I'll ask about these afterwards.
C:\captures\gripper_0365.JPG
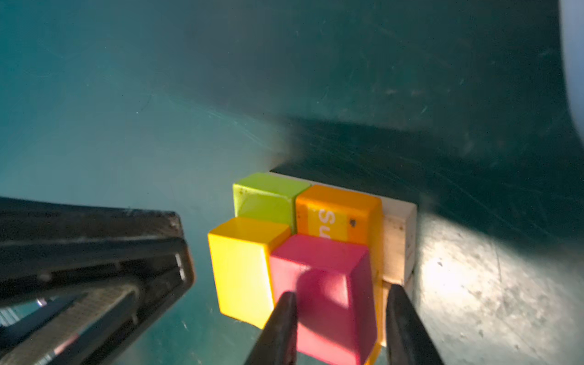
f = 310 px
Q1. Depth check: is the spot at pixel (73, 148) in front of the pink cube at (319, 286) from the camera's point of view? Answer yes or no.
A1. No.

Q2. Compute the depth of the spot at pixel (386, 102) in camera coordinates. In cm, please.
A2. From the lens, the spot at pixel (386, 102) is about 10.9 cm away.

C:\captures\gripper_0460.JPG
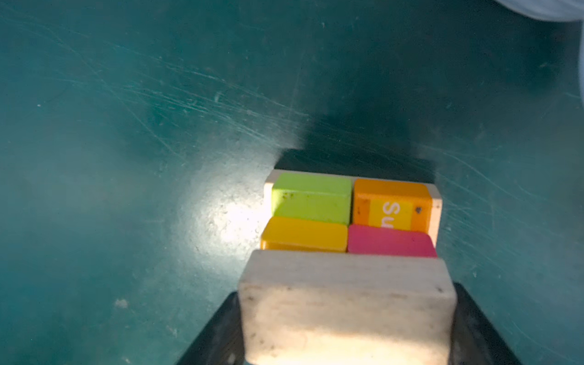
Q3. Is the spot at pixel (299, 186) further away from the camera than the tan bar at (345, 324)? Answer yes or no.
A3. Yes.

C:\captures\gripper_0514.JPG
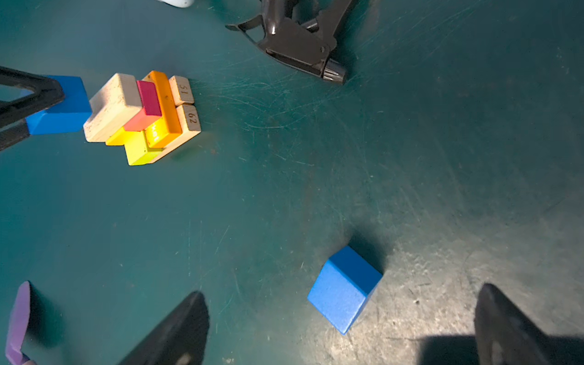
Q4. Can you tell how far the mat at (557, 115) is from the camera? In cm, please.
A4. The mat at (557, 115) has a depth from the camera of 14.0 cm.

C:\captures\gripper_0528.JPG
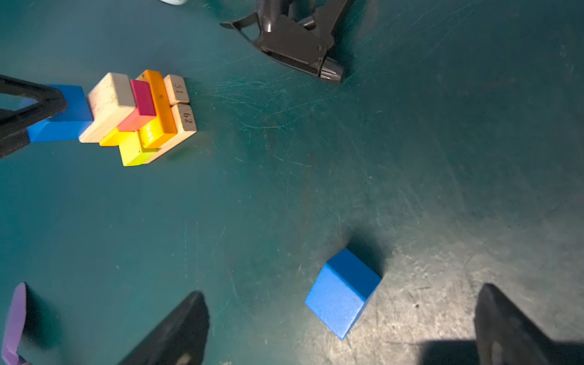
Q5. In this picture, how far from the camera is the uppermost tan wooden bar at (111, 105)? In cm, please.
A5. Looking through the camera, the uppermost tan wooden bar at (111, 105) is about 24.9 cm away.

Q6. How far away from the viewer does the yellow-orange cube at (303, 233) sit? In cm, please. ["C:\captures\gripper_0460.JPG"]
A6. The yellow-orange cube at (303, 233) lies at roughly 11.3 cm from the camera.

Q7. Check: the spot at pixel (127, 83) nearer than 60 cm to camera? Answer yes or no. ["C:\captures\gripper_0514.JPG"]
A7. Yes.

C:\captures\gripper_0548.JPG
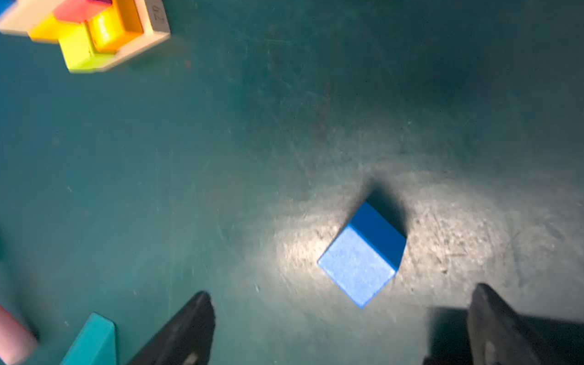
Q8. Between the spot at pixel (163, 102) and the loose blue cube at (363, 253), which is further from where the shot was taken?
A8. For the loose blue cube at (363, 253) versus the spot at pixel (163, 102), the deeper object is the spot at pixel (163, 102).

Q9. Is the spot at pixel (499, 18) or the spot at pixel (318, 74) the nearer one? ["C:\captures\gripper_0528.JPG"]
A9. Comparing how far the spot at pixel (499, 18) and the spot at pixel (318, 74) are from the camera, the nearer is the spot at pixel (499, 18).

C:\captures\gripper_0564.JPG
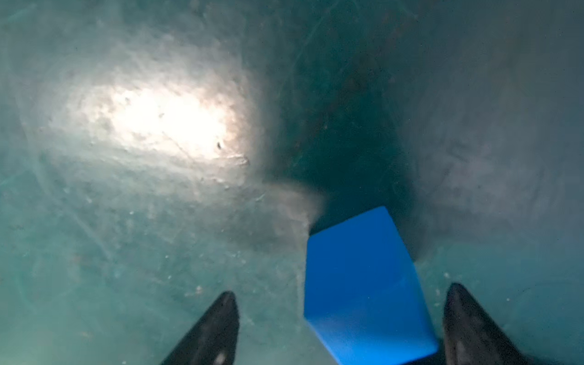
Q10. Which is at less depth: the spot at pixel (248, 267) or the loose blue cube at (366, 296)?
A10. Of the loose blue cube at (366, 296) and the spot at pixel (248, 267), the one nearer the lens is the loose blue cube at (366, 296).

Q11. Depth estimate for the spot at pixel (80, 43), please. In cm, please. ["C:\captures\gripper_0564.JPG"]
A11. The depth of the spot at pixel (80, 43) is 8.5 cm.

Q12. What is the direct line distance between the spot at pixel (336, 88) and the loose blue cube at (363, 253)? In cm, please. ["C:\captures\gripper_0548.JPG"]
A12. The distance of the spot at pixel (336, 88) from the loose blue cube at (363, 253) is about 8.0 cm.

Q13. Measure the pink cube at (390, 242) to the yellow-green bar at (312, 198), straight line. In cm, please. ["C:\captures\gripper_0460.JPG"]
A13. The direct distance between the pink cube at (390, 242) and the yellow-green bar at (312, 198) works out to 3.1 cm.

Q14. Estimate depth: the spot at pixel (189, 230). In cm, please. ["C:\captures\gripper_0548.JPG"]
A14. From where the picture was taken, the spot at pixel (189, 230) is about 24.5 cm away.

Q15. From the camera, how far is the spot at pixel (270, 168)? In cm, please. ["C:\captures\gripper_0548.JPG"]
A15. Relative to the camera, the spot at pixel (270, 168) sits at a depth of 19.6 cm.

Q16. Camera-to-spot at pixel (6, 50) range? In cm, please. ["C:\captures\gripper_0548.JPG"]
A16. The camera sees the spot at pixel (6, 50) at a depth of 29.8 cm.

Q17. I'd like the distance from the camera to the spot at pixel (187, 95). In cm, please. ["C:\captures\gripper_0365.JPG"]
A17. The camera's distance to the spot at pixel (187, 95) comes out to 17.9 cm.

